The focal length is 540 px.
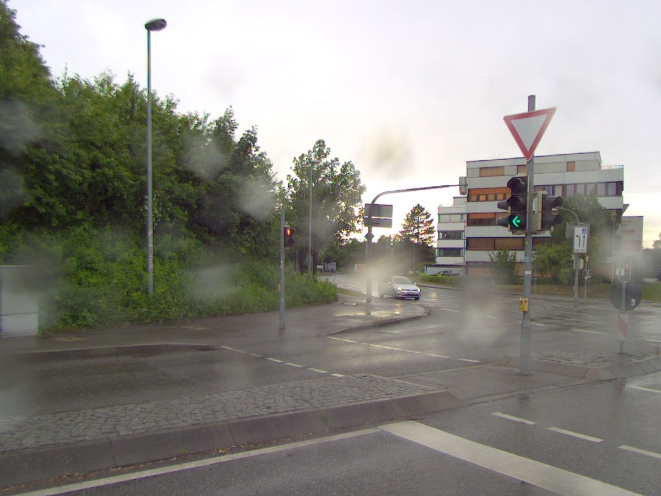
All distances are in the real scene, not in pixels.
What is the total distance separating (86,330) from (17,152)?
5.20 metres

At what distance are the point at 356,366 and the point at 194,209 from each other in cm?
1529

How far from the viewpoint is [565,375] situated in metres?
8.10

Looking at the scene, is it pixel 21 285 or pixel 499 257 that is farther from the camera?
pixel 499 257

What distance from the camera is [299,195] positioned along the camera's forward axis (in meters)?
51.6

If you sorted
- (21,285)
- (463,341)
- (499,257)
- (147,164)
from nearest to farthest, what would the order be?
(21,285), (463,341), (147,164), (499,257)

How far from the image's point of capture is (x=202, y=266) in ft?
62.4

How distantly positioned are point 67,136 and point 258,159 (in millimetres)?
9032

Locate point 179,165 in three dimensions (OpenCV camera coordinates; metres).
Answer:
(-5.96, -3.12, 21.25)

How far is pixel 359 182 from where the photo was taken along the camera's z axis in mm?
47608

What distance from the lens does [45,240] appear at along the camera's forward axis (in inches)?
598

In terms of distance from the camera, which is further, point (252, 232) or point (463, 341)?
point (252, 232)

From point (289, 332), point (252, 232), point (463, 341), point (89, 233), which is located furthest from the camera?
point (252, 232)

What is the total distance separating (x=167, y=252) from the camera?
18840mm

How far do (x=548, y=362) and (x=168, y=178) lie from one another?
53.2 ft

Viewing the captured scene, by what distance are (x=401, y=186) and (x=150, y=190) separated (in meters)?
15.2

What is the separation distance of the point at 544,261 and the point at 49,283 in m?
55.2

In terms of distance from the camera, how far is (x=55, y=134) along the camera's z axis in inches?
607

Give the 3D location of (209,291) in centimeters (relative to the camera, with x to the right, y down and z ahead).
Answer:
(-395, 138, 1738)

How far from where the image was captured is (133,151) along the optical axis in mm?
19863

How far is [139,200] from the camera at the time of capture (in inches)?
710

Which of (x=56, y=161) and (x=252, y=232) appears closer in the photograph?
(x=56, y=161)

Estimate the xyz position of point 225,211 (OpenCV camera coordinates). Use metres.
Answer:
(-4.49, -1.50, 23.11)
